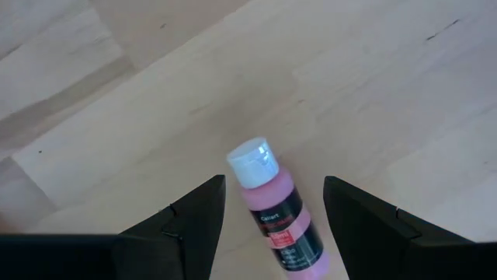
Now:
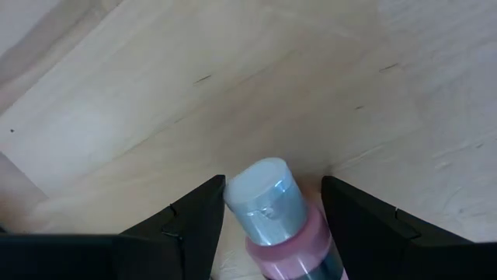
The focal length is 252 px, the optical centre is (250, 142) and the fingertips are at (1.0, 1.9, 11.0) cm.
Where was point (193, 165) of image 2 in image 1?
[189, 171]
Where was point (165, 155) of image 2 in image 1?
[165, 164]
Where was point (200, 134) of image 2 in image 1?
[194, 147]
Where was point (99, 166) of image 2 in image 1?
[108, 177]
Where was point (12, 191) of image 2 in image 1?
[20, 206]
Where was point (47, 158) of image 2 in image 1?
[65, 173]
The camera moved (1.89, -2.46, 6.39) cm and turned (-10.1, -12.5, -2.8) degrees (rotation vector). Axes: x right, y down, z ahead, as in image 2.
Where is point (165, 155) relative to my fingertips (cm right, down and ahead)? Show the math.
Match in image 1: (165, 164)
Lens distortion: small
Corrected for the turn = (165, 164) rotated by (10.1, 12.5, 2.8) degrees = (223, 117)
Parallax in x = 223 - 165 = 58 px
Pixels from centre = 223 - 250 = -27 px
Depth = (focal length · move right - pixels from centre · move ahead) / parallax = (252 · 1.89 - (-27) · 6.39) / 58 = (476.28 - (-172.53)) / 58 = 648.81 / 58 = 11.2 cm
Right of the camera = (x - centre x) · depth / focal length = (165 - 250) · 11.2 / 252 = -3.8 cm
Down from the camera = (y - centre y) · depth / focal length = (155 - 142) · 11.2 / 252 = 0.6 cm
Offset = (right, down, depth) - fingertips = (-3.8, 0.6, 11.2) - (1.0, 1.9, 11.0) = (-4.8, -1.3, 0.2) cm
Between the fingers? maybe
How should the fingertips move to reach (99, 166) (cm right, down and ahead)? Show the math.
Match in image 1: (108, 177)
Lens distortion: small
Corrected for the turn = (108, 177) rotated by (10.1, 12.5, 2.8) degrees = (174, 126)
Parallax in x = 174 - 99 = 75 px
Pixels from centre = 174 - 250 = -76 px
Depth = (focal length · move right - pixels from centre · move ahead) / parallax = (252 · 1.89 - (-76) · 6.39) / 75 = (476.28 - (-485.64)) / 75 = 961.92 / 75 = 12.8 cm
Right of the camera = (x - centre x) · depth / focal length = (99 - 250) · 12.8 / 252 = -7.7 cm
Down from the camera = (y - centre y) · depth / focal length = (166 - 142) · 12.8 / 252 = 1.2 cm
Offset = (right, down, depth) - fingertips = (-7.7, 1.2, 12.8) - (1.0, 1.9, 11.0) = (-8.7, -0.7, 1.8) cm
Between the fingers? no
